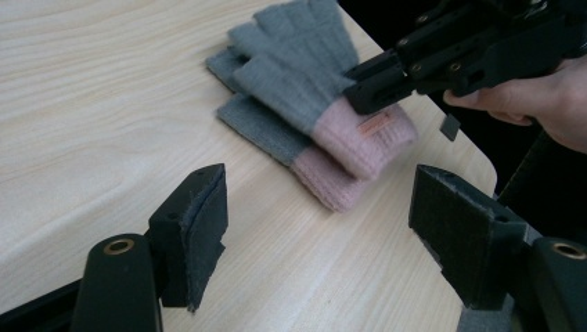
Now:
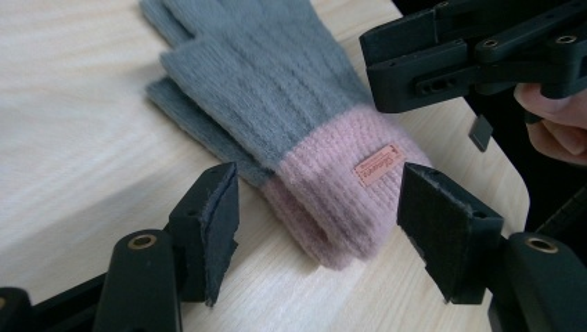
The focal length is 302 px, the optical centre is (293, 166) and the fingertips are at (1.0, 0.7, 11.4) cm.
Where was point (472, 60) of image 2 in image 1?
[409, 78]
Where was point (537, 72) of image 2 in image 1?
[446, 85]
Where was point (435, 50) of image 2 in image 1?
[384, 73]
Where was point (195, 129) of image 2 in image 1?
[249, 131]
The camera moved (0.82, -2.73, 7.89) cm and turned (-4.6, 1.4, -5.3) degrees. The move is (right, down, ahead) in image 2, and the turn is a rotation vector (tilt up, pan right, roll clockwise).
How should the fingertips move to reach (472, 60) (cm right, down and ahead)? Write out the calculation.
Match in image 1: (409, 78)
Lens distortion: small
Without the rotation = (409, 78) rotated by (4.6, -1.4, 5.3) degrees = (412, 63)
Parallax in x = 412 - 472 = -60 px
Pixels from centre = 412 - 293 = 119 px
Depth = (focal length × move right - pixels from centre × move ahead) / parallax = (302 × 0.82 - 119 × 7.89) / (-60) = (247.64 - 938.91) / (-60) = -691.27 / (-60) = 11.5 cm
Right of the camera = (x - centre x) × depth / focal length = (472 - 293) × 11.5 / 302 = 6.8 cm
Down from the camera = (y - centre y) × depth / focal length = (60 - 166) × 11.5 / 302 = -4.0 cm
Offset = (right, down, depth) - fingertips = (6.8, -4.0, 11.5) - (1.0, 0.7, 11.4) = (5.8, -4.7, 0.1) cm
Is that point where the fingertips would close? no
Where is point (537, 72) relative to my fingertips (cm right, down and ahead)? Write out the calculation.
Match in image 1: (446, 85)
Lens distortion: small
Without the rotation = (446, 85) rotated by (4.6, -1.4, 5.3) degrees = (448, 74)
Parallax in x = 448 - 537 = -89 px
Pixels from centre = 448 - 293 = 155 px
Depth = (focal length × move right - pixels from centre × move ahead) / parallax = (302 × 0.82 - 155 × 7.89) / (-89) = (247.64 - 1222.95) / (-89) = -975.31 / (-89) = 11.0 cm
Right of the camera = (x - centre x) × depth / focal length = (537 - 293) × 11.0 / 302 = 8.9 cm
Down from the camera = (y - centre y) × depth / focal length = (72 - 166) × 11.0 / 302 = -3.4 cm
Offset = (right, down, depth) - fingertips = (8.9, -3.4, 11.0) - (1.0, 0.7, 11.4) = (7.9, -4.1, -0.4) cm
Is that point where the fingertips would close? no
